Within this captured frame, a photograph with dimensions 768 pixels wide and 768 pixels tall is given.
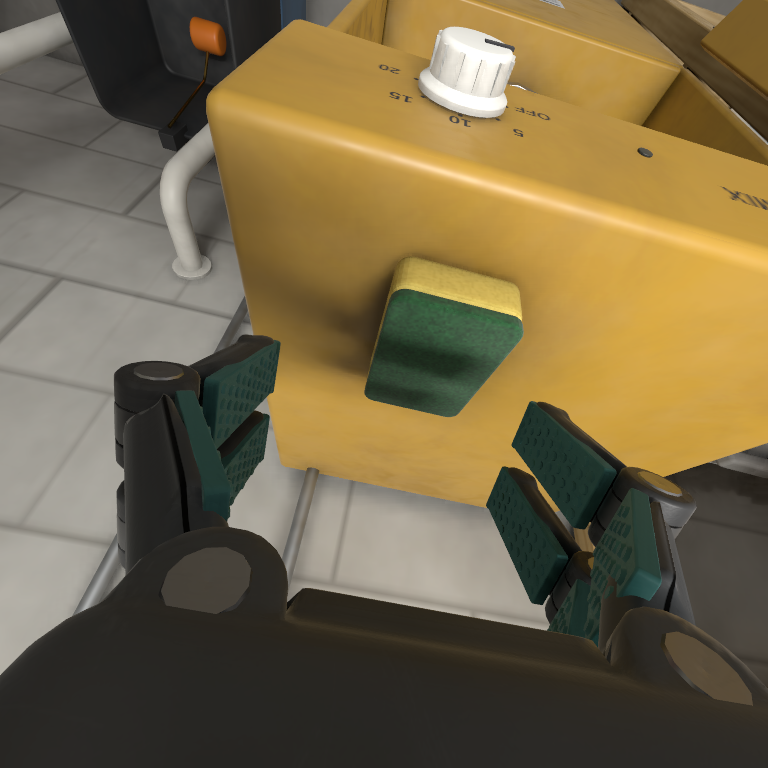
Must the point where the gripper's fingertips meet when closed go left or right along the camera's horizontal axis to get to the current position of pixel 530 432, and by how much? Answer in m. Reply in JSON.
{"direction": "right", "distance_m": 0.050}

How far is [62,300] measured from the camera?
1.960 feet

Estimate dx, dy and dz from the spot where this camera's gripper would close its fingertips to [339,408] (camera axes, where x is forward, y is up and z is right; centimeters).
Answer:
(18.5, -0.2, -4.4)

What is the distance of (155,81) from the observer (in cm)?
79.2

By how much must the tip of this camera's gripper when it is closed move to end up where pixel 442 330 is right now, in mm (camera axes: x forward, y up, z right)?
(34, 46, 24)

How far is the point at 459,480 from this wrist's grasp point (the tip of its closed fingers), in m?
0.328

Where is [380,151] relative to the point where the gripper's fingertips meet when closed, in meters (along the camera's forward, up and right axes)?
(0.004, 0.111, -0.005)

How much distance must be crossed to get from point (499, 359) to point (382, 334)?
0.200ft

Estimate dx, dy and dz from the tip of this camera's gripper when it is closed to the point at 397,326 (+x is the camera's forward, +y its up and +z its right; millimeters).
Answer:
(36, 48, 3)

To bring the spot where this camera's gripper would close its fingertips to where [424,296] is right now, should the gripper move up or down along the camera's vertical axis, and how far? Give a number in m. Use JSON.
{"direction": "up", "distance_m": 0.060}

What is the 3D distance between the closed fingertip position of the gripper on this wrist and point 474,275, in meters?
0.093

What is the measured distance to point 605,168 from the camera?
156mm

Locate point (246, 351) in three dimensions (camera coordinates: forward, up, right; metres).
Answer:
(0.101, 0.010, -0.041)

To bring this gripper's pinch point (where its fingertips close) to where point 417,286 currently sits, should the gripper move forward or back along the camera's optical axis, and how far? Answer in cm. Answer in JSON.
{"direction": "forward", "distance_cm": 2.7}

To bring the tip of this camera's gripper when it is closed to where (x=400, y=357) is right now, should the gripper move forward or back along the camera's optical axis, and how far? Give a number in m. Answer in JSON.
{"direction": "forward", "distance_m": 0.056}

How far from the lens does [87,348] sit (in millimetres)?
560

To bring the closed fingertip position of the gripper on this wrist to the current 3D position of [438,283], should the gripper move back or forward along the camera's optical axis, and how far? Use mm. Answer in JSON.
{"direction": "forward", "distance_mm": 30}

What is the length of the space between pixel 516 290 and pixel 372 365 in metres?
0.085

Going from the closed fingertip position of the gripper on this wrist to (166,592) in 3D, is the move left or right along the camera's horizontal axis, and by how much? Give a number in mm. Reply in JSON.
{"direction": "left", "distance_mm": 24}

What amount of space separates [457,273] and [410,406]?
0.308 feet
